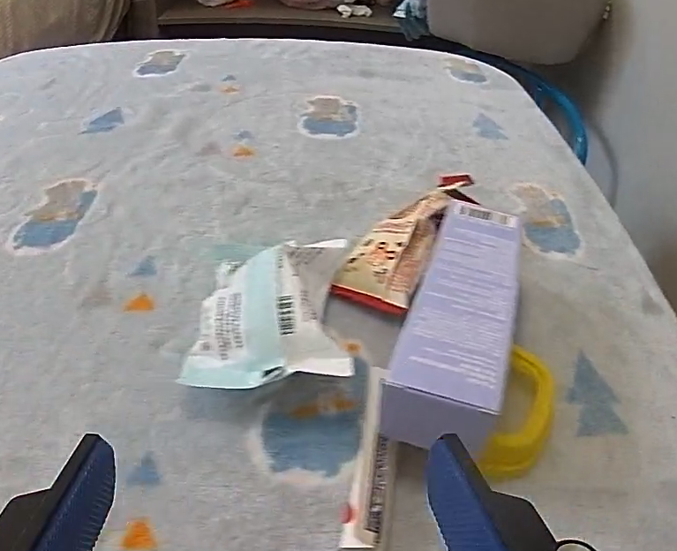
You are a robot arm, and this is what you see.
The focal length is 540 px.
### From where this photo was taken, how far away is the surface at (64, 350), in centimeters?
24.9cm.

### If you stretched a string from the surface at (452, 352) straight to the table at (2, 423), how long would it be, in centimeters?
20.4cm.

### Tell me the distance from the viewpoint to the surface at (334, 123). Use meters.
0.458m.

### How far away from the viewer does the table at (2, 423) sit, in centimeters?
21.2cm.

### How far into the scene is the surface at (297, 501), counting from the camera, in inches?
8.1in.

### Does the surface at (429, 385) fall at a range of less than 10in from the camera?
Yes.

